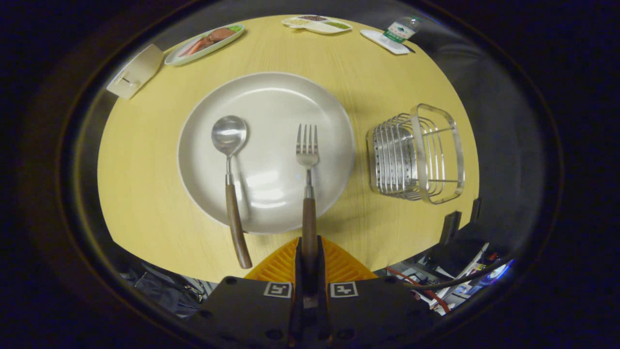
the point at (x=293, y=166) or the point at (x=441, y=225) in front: the point at (x=293, y=166)
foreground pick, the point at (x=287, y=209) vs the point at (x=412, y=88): the point at (x=287, y=209)
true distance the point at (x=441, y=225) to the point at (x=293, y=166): 0.32 m
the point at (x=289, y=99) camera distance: 0.18 m
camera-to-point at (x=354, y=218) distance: 0.20 m
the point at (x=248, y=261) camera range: 0.13 m
